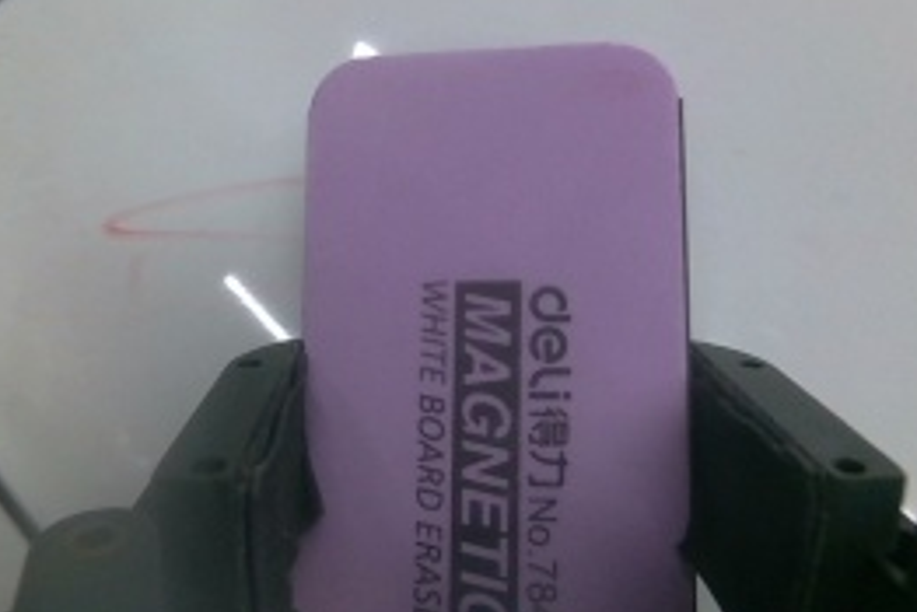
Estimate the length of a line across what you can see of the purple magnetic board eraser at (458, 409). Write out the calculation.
Real size ≈ 4.2 cm
Edge pixels: (309, 409), (687, 409)
Apparent size = 687 − 309 = 378 px
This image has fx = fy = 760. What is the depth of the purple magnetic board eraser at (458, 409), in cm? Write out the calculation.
Distance = focal length × real size ÷ apparent size = 760 × 4.2 ÷ 378 = 8.4 cm
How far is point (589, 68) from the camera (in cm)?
8.9
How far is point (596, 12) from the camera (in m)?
0.13
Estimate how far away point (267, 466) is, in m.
0.07
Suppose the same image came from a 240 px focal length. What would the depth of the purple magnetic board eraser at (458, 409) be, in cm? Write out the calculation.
Distance = focal length × real size ÷ apparent size = 240 × 4.2 ÷ 378 = 2.7 cm
